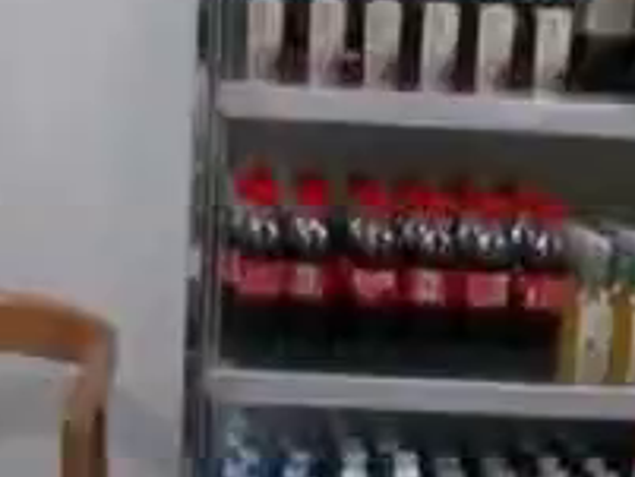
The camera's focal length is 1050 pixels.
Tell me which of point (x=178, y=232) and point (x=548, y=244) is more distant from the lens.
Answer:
Point (x=178, y=232).
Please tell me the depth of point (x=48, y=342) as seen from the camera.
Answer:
Approximately 1.55 m.
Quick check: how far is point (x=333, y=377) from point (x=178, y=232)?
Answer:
Approximately 0.64 m.
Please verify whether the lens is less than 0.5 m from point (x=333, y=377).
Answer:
No.
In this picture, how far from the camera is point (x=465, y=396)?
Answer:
Approximately 1.32 m.
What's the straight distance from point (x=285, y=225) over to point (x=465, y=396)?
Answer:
Approximately 0.31 m.
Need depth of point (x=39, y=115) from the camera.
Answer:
Approximately 1.84 m.
